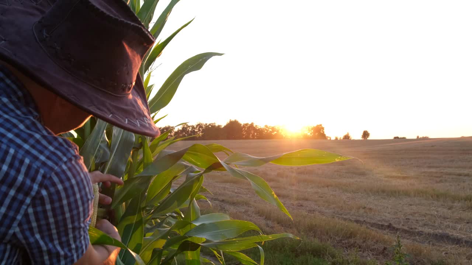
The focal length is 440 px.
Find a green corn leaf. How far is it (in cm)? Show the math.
Location: (286, 158)
Edges: (223, 161), (351, 157)
Size in pixels = √((351 - 223)² + (161 - 157)²) = 128 px
True size ≈ 37.6 cm
Depth = focal length × true size / size in pixels = 440 × 37.6 / 128 = 129.2 cm
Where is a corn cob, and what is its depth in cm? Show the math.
Location: (94, 205)
Edges: (93, 226), (96, 183)
Size in pixels = √((96 - 93)² + (226 - 183)²) = 43 px
True size ≈ 10.3 cm
Depth = focal length × true size / size in pixels = 440 × 10.3 / 43 = 105.4 cm
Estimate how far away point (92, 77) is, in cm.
83.0
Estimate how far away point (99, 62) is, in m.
0.834
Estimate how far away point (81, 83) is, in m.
0.817
